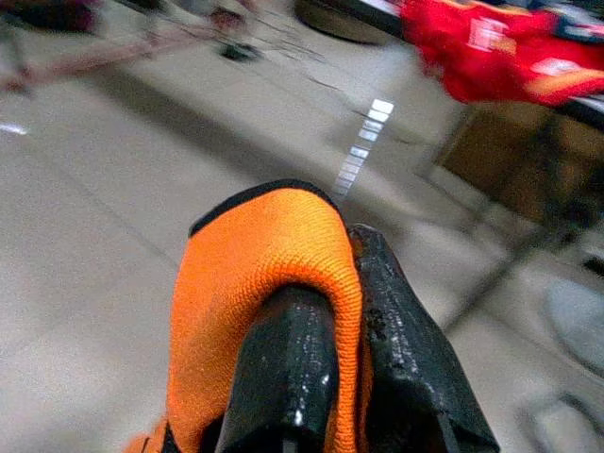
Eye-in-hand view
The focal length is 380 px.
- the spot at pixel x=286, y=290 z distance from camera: 67 mm.
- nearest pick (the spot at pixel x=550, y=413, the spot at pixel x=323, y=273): The spot at pixel x=323, y=273.
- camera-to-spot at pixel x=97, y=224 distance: 959 mm.
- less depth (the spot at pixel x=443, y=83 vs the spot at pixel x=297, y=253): The spot at pixel x=297, y=253.
